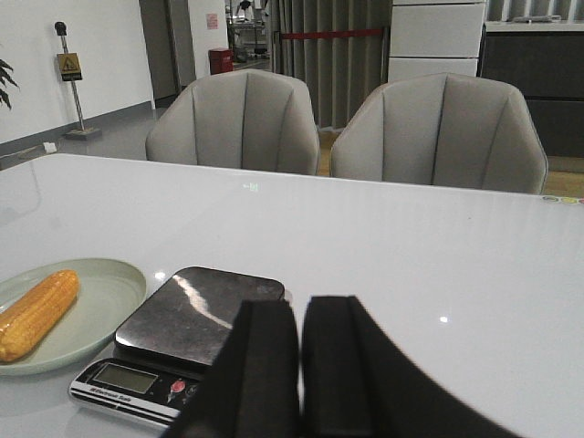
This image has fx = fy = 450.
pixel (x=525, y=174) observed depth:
94.1 centimeters
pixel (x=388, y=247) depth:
64.8 centimeters
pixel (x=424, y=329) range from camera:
48.4 centimeters
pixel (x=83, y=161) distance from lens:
107.3 centimeters
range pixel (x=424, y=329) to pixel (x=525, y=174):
60.6 centimeters
